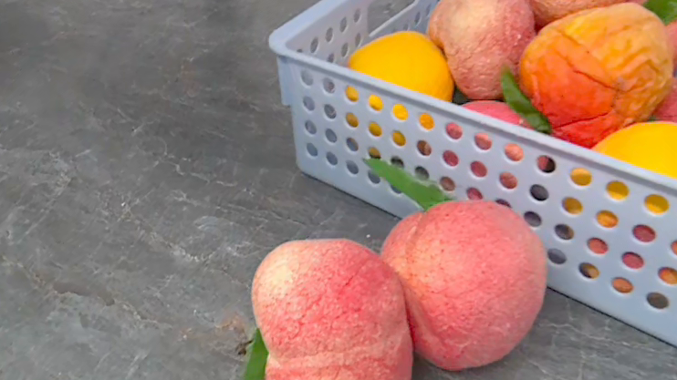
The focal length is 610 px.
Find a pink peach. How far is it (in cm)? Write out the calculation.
Pixel: (463, 251)
Opposite edges: (445, 203), (501, 358)
Size in the image = √((501 - 445)² + (358 - 203)²) = 165 px
Real size ≈ 6.4 cm
Depth = focal length × real size / size in the image = 610 × 6.4 / 165 = 23.7 cm
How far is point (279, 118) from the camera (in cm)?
43.9
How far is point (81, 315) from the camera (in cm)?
32.4
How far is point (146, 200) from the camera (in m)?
0.39
